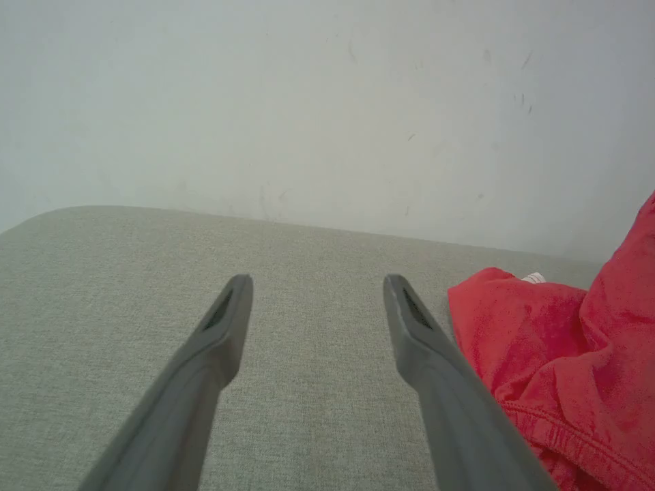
<question>Judge whether the raised garment located at (584,368) lies more than 3.3 inches away from the camera.
A) No
B) Yes</question>
<answer>B) Yes</answer>
<question>How far from the camera would you say the spot at pixel (525,405) is?
A) 3.6 inches
B) 1.7 inches
C) 15.3 inches
D) 7.4 inches</question>
<answer>D) 7.4 inches</answer>
<question>Say the depth of the spot at pixel (260,397).
A) 0.9 inches
B) 2.0 inches
C) 4.1 inches
D) 8.5 inches</question>
<answer>D) 8.5 inches</answer>
